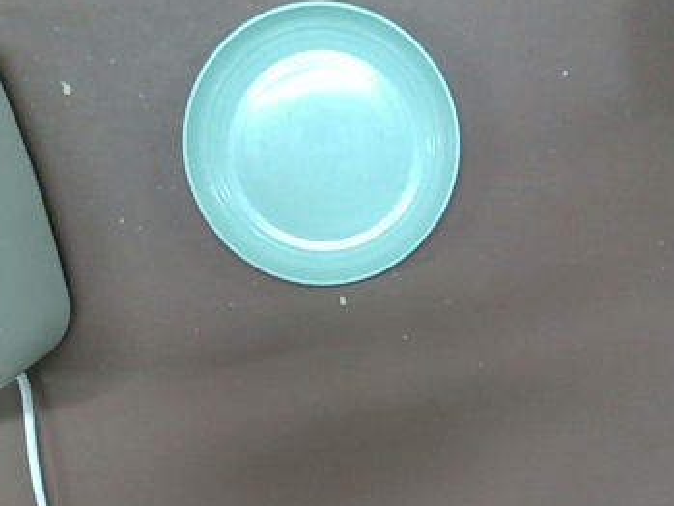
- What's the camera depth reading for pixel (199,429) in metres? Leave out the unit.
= 0.605
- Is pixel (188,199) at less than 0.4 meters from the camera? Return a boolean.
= False
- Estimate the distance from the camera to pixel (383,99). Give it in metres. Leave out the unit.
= 0.562
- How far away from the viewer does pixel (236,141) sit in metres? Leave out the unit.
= 0.563
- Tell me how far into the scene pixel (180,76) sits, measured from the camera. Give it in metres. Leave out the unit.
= 0.565
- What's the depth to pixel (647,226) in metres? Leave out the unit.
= 0.589
